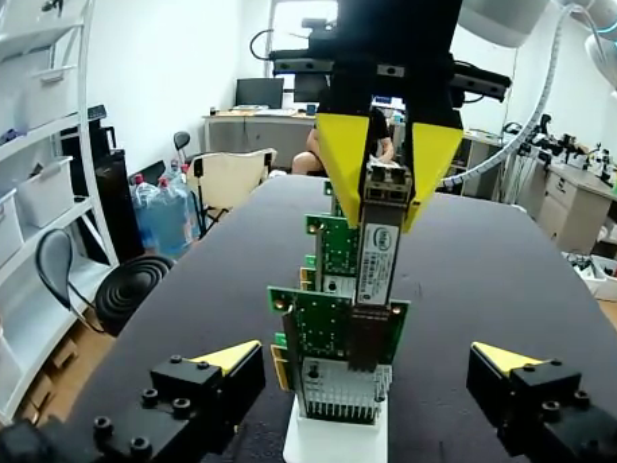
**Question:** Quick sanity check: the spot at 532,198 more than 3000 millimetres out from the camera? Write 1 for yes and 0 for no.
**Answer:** 0

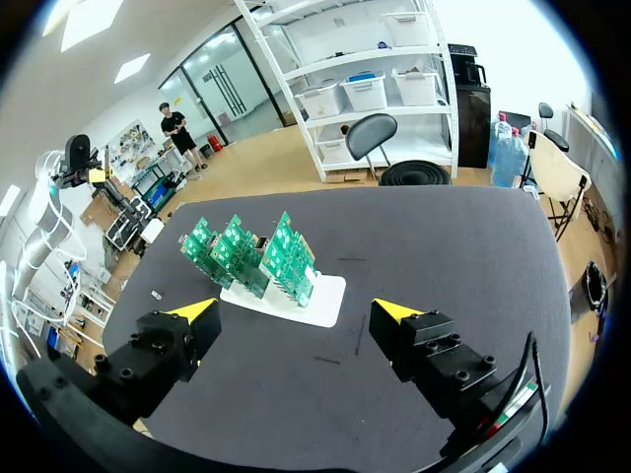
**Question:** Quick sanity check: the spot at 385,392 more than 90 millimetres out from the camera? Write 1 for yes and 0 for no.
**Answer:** 1

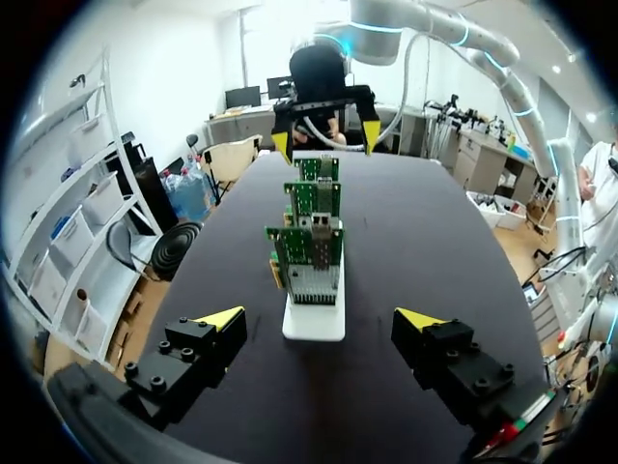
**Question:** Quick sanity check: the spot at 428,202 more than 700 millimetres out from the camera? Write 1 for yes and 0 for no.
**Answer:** 0

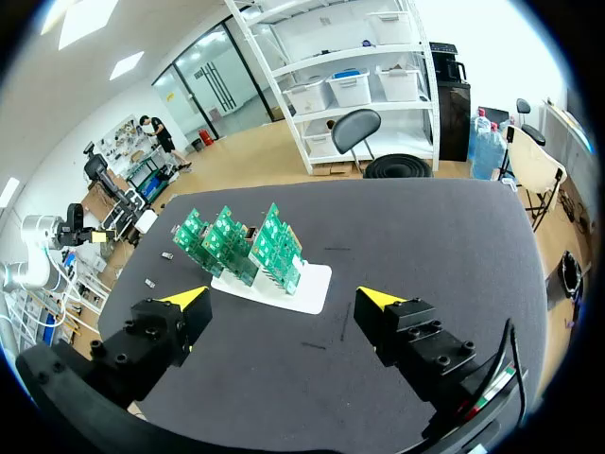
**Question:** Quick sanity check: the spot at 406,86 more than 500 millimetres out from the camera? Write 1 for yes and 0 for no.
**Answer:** 1

